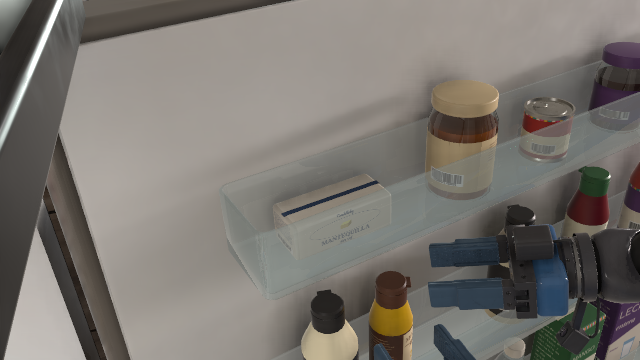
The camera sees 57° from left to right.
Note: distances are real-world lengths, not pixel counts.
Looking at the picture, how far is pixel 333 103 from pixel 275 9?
0.376ft

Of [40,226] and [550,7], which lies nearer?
[40,226]

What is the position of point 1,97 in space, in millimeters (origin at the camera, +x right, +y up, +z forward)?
(-98, 25, 182)

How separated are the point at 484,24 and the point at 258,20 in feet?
0.88

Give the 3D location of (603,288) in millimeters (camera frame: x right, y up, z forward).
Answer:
(277, -106, 577)

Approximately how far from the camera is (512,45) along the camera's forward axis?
671 mm

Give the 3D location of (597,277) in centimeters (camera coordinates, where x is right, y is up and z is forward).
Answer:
(26.9, -9.4, 57.2)

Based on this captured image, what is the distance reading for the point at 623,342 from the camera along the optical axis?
1.03 metres

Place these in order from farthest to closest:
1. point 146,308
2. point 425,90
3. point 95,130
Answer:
point 425,90 → point 146,308 → point 95,130

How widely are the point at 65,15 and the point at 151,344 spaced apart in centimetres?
38.7

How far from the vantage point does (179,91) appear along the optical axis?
1.609 ft

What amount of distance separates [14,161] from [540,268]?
52.2 centimetres

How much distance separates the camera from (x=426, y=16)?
0.59 m

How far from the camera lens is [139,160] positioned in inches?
19.64

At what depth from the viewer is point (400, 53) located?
0.59m

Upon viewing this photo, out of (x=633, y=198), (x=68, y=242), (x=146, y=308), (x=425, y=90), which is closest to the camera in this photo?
(x=68, y=242)

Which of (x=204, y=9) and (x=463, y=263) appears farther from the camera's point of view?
(x=463, y=263)

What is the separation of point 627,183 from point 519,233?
45.6cm

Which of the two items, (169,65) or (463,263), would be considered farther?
(463,263)

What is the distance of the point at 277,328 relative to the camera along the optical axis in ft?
2.22

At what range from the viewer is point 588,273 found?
573 millimetres

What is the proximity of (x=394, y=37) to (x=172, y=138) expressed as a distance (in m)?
0.24

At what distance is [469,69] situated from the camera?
2.142 feet
